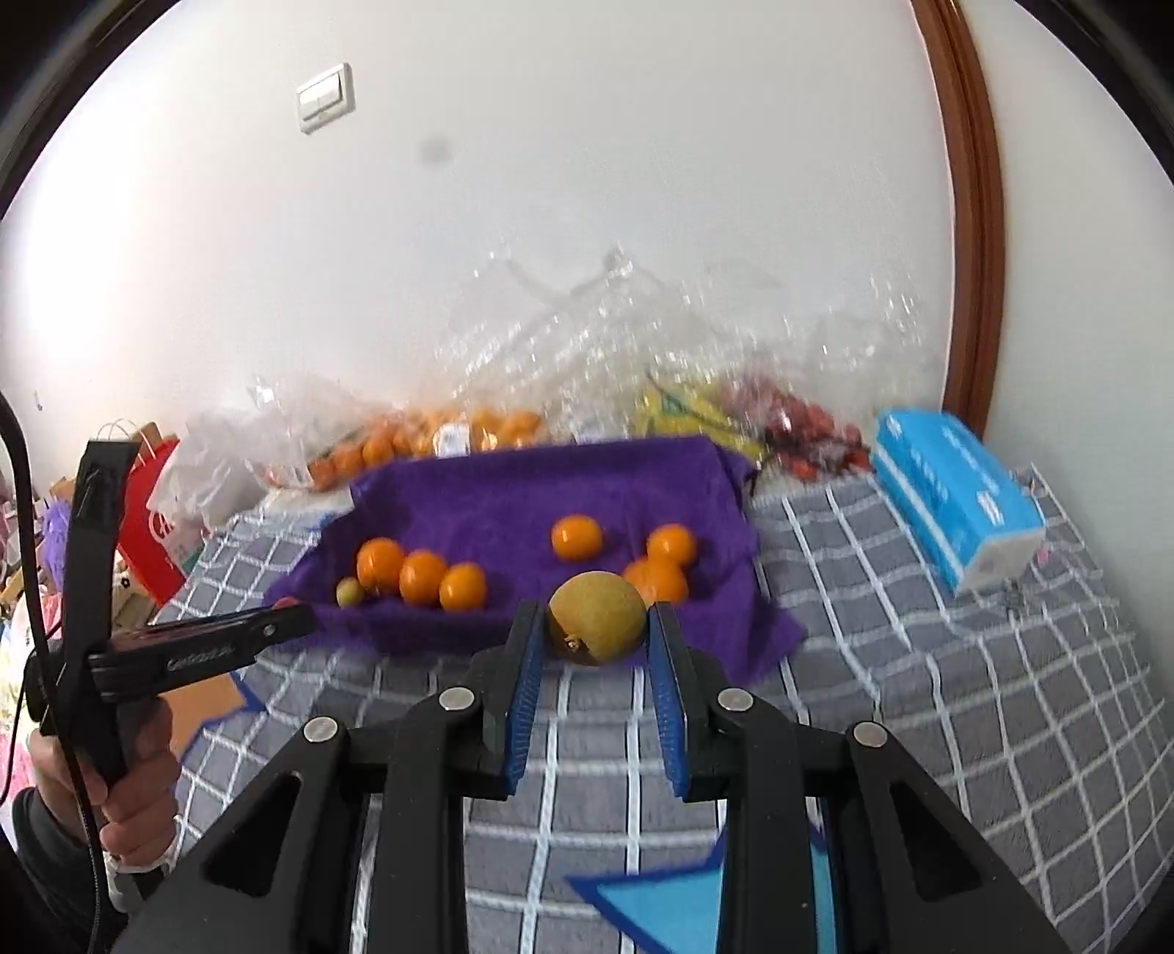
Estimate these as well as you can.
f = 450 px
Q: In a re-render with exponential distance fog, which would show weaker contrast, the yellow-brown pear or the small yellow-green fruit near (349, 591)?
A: the small yellow-green fruit
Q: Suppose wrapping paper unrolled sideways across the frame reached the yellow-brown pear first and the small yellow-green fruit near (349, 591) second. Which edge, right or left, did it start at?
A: right
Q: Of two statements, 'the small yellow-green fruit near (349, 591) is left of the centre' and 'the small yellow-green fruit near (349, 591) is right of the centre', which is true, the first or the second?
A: the first
